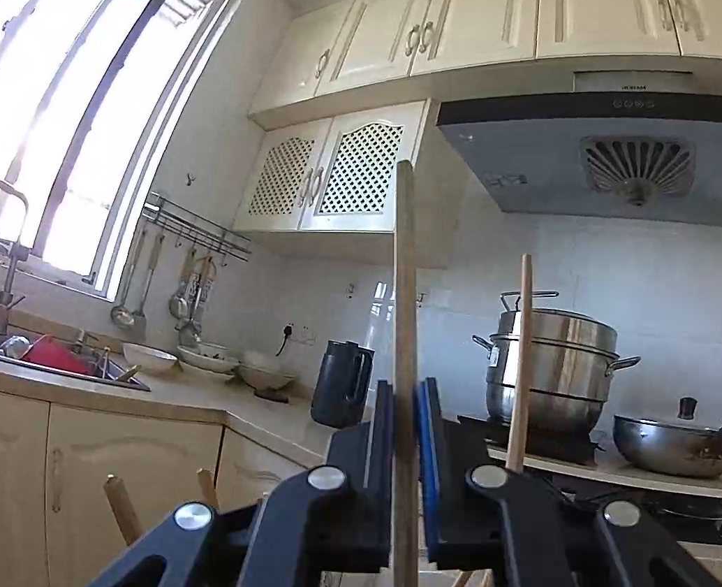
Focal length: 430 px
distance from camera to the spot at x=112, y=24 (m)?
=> Maybe 1.105m.
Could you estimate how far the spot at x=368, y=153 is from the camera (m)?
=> 1.260m, roughly.
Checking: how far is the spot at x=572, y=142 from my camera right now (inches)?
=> The spot at x=572, y=142 sits about 31.7in away.
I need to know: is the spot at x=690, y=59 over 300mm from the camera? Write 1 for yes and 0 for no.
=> 1
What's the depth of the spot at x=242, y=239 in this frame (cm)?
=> Roughly 159.5cm.
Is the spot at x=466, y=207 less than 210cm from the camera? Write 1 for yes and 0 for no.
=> 1
